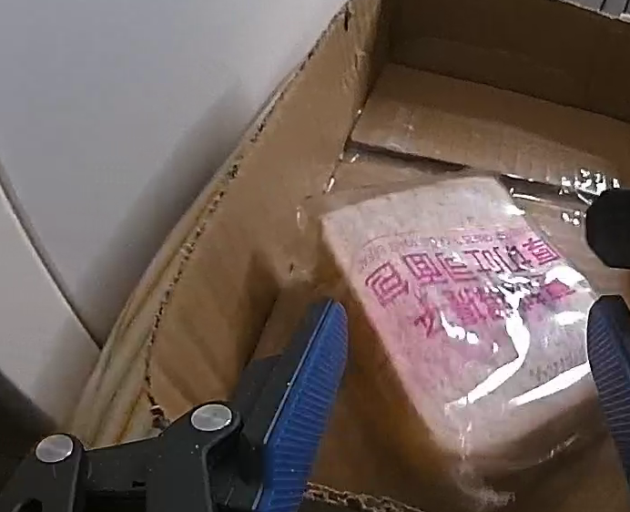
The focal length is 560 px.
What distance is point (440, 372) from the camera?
0.509 feet

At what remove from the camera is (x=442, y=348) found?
0.159m

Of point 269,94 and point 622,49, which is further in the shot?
point 269,94

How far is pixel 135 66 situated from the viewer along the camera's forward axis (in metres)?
0.194

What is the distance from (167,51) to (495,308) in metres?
0.158

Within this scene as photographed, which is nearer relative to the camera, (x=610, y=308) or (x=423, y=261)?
(x=610, y=308)

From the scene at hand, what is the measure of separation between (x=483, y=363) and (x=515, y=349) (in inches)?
0.45

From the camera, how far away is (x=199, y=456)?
3.15 inches

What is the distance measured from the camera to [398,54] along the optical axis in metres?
0.307

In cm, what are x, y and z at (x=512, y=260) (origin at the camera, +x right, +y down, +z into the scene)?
(6.6, 0.2, 18.1)

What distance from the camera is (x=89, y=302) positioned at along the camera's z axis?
21.0cm

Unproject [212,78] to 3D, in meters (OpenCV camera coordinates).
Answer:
(-0.051, -0.080, 0.254)

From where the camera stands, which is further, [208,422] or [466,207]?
[466,207]

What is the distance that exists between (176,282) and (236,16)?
6.27 inches

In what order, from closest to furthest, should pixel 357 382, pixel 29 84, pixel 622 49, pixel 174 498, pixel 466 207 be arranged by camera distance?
pixel 174 498, pixel 29 84, pixel 357 382, pixel 466 207, pixel 622 49

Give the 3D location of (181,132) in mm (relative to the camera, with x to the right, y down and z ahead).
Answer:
(-61, -52, 243)

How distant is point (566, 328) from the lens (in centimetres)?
16.2

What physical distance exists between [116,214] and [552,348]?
0.166 metres

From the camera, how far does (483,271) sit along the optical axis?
17.6cm

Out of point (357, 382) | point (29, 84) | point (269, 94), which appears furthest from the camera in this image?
point (269, 94)

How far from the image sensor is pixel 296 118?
210mm

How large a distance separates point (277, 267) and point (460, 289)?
7.0 cm

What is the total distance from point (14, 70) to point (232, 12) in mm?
137
